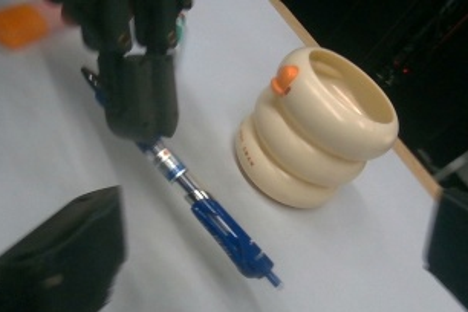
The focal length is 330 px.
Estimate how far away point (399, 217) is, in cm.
35.3
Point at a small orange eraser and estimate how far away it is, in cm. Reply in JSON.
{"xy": [16, 26], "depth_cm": 23.6}
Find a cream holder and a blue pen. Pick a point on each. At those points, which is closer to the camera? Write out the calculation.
Cream holder: at (321, 126), depth: about 21.5 cm
Blue pen: at (254, 263), depth: about 16.0 cm
Comparison: 16.0 < 21.5
Closer to the camera: blue pen
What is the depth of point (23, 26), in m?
0.24
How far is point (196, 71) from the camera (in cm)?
33.6
